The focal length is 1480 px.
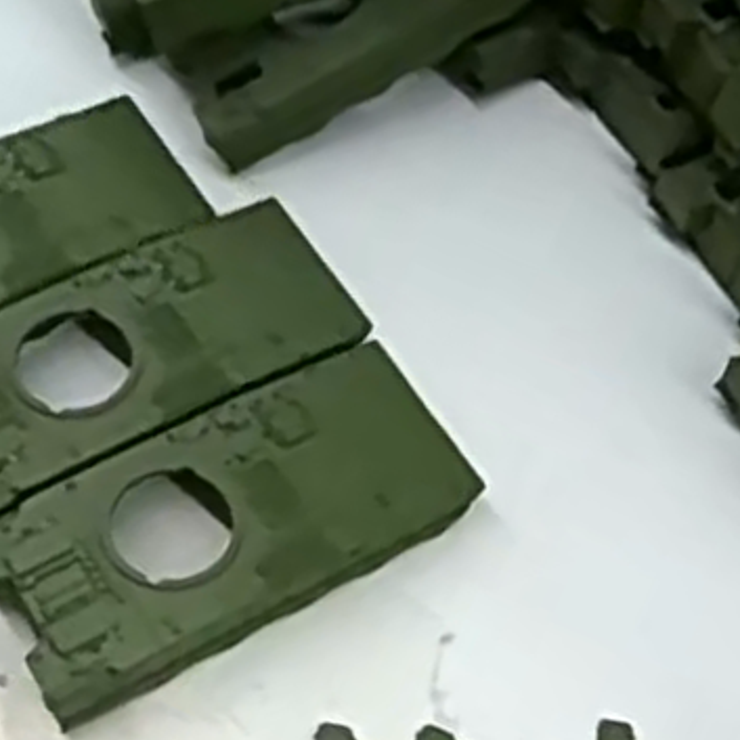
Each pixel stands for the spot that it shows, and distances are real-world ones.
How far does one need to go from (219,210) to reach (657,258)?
11.2 cm

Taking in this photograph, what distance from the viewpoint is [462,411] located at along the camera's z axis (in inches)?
13.66

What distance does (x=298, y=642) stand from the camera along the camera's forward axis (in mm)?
316

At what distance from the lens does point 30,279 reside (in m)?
0.341

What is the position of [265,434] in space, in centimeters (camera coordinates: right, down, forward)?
(-2.3, 1.4, 32.2)

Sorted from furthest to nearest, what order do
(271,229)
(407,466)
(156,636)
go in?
(271,229) > (407,466) > (156,636)

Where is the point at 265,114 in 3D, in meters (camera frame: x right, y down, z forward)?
(-0.026, -0.062, 0.368)

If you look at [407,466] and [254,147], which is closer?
[407,466]

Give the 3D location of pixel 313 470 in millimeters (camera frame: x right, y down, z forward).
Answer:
(-12, 22, 319)

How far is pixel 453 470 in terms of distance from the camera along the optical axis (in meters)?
0.327

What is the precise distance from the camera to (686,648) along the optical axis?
1.050 ft

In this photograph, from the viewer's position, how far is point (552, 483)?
0.340 metres

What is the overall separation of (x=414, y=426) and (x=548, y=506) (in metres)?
0.036

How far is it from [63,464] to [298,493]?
5.1cm

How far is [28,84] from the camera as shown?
0.397 meters

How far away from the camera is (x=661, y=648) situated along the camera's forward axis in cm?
32.0

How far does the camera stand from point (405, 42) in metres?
0.367

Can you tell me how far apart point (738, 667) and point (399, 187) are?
147 mm

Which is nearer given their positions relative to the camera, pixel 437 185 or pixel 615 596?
pixel 615 596

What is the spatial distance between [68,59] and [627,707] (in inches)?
8.76

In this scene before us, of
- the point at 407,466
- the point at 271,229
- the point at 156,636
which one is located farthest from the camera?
the point at 271,229

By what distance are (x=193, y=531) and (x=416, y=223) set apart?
0.104 meters

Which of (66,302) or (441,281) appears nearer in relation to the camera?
(66,302)
